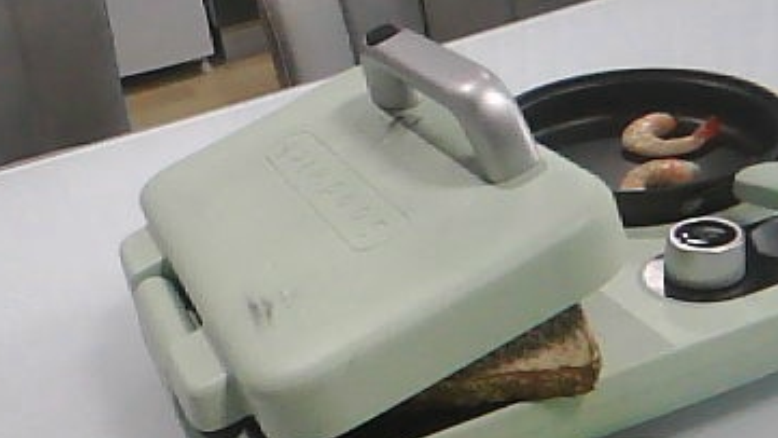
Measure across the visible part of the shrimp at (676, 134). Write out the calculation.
Real size ≈ 5.1 cm
Endpoints: (621, 134), (716, 134)
Size in the image = 716 - 621 = 95 px
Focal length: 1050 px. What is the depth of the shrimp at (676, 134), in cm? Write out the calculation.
Distance = focal length * real size / size in the image = 1050 * 5.1 / 95 = 56.4 cm
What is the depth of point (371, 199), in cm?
46.5
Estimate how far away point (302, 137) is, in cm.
54.3
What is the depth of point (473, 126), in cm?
42.8
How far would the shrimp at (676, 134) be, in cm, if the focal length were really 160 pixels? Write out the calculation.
Distance = focal length * real size / size in the image = 160 * 5.1 / 95 = 8.6 cm
